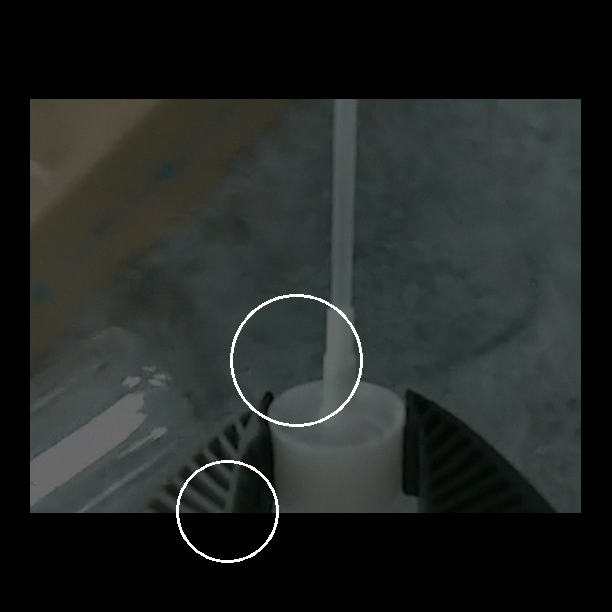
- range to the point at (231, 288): 20.0 cm
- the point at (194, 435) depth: 19.7 cm
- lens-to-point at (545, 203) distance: 18.5 cm
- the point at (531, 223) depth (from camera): 18.5 cm
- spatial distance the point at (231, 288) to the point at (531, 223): 8.7 cm
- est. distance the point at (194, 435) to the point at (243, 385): 2.0 cm
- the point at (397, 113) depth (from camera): 19.1 cm
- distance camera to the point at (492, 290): 18.2 cm
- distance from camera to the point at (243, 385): 19.6 cm
